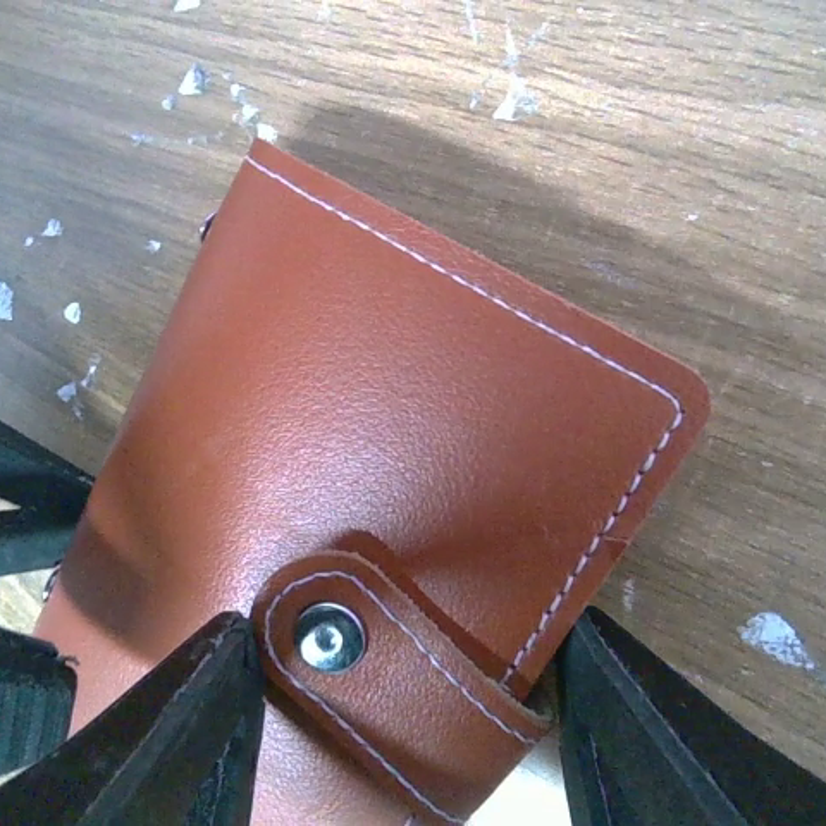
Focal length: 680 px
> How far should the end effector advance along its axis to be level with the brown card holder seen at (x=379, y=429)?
0.8 cm
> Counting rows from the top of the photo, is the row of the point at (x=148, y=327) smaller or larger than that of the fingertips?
smaller
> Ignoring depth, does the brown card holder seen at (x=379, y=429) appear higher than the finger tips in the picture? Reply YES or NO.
YES
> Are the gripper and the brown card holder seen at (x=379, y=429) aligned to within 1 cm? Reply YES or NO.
NO
